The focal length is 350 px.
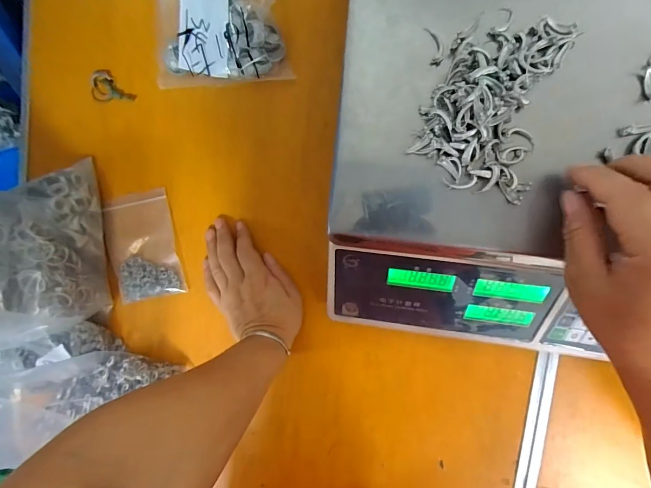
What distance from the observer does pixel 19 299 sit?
322 mm

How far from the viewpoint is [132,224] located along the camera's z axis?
386 millimetres

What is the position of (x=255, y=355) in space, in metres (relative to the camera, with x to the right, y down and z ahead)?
(-0.063, 0.100, 0.308)

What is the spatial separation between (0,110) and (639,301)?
70.2 centimetres

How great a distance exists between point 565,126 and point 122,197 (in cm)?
41.9

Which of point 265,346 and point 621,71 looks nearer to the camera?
point 621,71

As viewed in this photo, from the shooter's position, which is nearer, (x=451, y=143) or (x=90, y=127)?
(x=451, y=143)

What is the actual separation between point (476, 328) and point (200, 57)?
0.374 m

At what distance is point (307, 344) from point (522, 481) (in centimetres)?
26.9

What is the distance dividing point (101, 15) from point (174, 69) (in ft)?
0.321

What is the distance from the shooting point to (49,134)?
15.19 inches

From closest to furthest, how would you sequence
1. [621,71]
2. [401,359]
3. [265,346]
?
[621,71] < [265,346] < [401,359]

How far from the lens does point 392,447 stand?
1.263 ft

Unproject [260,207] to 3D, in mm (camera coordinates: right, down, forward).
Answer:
(-71, -40, 381)

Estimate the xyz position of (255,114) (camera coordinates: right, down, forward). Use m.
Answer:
(-0.074, -0.137, 0.364)

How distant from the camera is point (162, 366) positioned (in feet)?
1.314

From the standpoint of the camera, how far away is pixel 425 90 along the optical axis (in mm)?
246

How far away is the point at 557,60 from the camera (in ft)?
0.754

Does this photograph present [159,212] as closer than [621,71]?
No

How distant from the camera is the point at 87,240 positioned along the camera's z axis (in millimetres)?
361

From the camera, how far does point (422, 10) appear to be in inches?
9.55

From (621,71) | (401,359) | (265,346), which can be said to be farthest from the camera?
(401,359)

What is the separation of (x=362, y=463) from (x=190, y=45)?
0.478m
